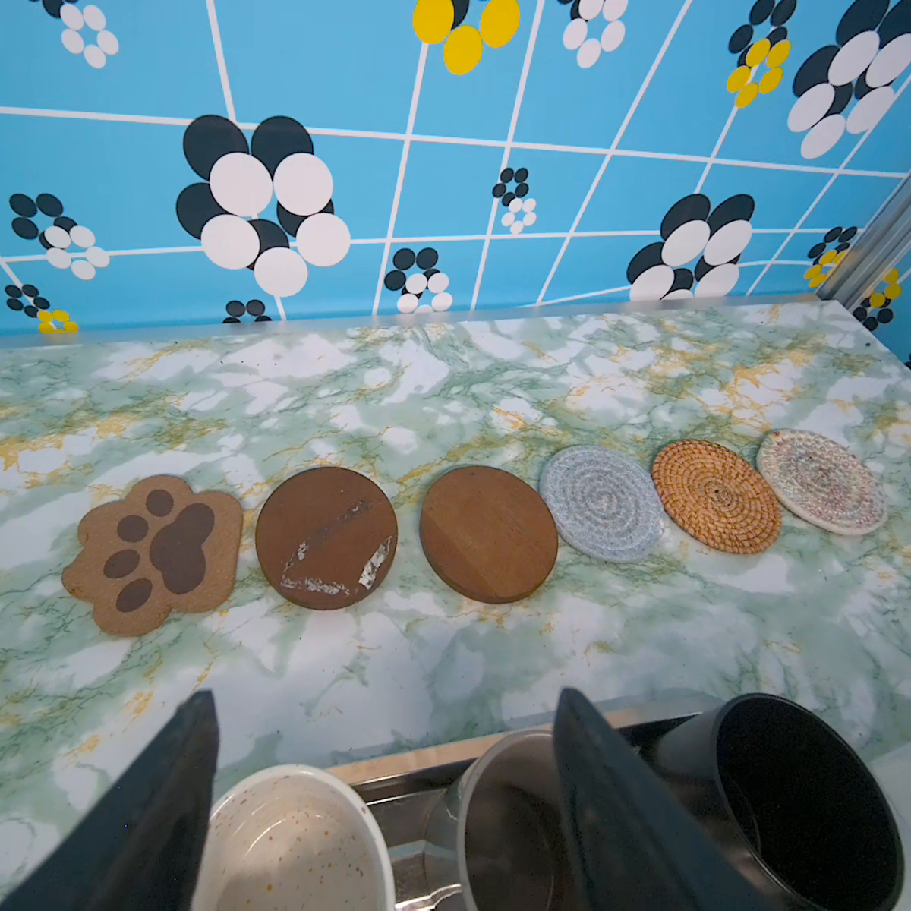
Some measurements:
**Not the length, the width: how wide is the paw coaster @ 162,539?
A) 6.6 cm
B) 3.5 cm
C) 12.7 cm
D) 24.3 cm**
C) 12.7 cm

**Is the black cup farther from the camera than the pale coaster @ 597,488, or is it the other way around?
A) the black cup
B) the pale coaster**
B) the pale coaster

